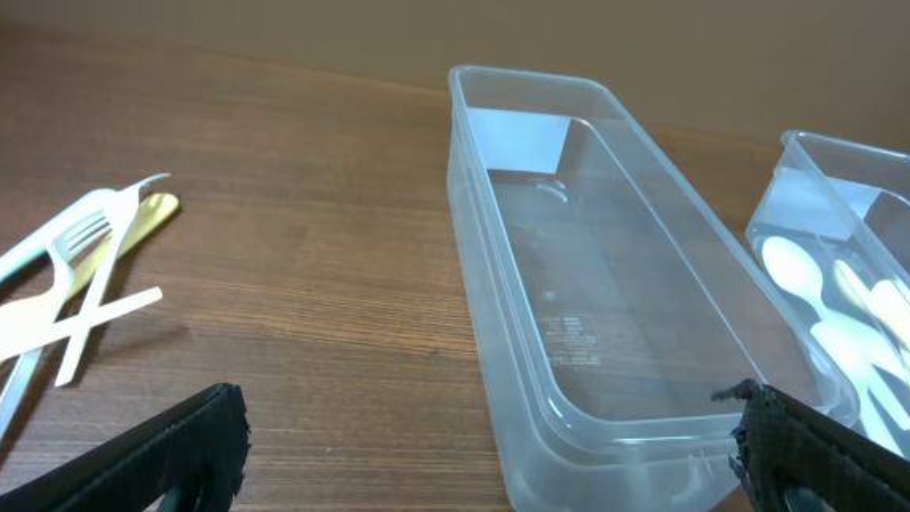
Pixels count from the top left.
1. sideways offset the white plastic utensil at (121, 208) vs gripper
Tell me briefly.
23.9 cm left or so.
2. I want to know how far the white plastic utensil at (121, 208) is from the camera. Answer in a sentence.
Its depth is about 32.7 cm.
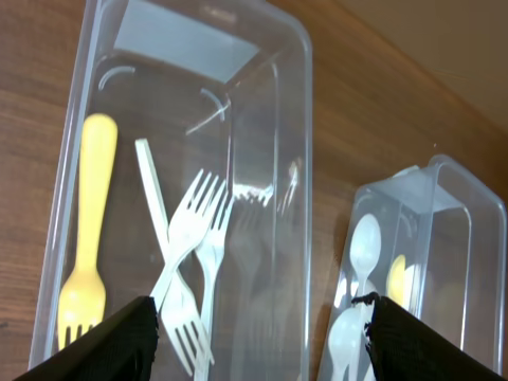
3. sideways offset the yellow handle at (100, 128) vs gripper
Tell me briefly.
11.1 cm left or so.
4. I want to know how far the yellow handle at (100, 128) is from the camera. Answer in a sentence.
Its depth is about 23.0 cm.
